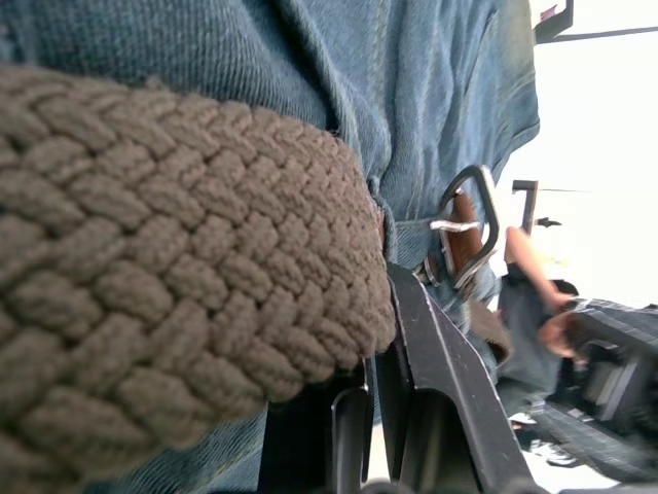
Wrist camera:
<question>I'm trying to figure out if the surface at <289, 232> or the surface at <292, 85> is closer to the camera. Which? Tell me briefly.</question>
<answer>The surface at <289, 232> is the nearer one.</answer>
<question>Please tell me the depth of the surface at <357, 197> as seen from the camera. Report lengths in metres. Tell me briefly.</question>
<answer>I'd say 0.070 metres.</answer>
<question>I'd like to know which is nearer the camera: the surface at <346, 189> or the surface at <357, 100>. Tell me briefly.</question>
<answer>That would be the surface at <346, 189>.</answer>
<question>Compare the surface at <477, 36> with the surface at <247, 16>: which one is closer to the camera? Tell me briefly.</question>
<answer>Looks like the surface at <247, 16>.</answer>
